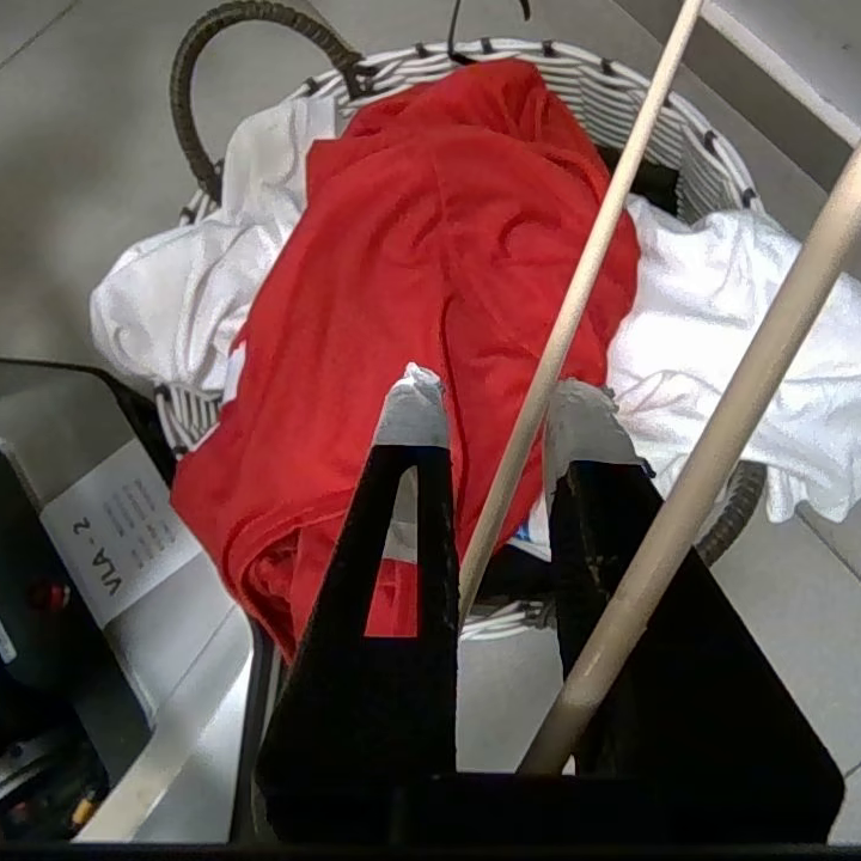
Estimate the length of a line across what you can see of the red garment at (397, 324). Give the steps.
True span ≈ 37.2 cm
Edge pixels: (270, 632), (507, 60)
Span in pixels = √((507 - 270)² + (632 - 60)²) = 619 px
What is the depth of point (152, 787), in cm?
53.8
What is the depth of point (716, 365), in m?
0.402
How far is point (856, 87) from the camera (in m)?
0.682
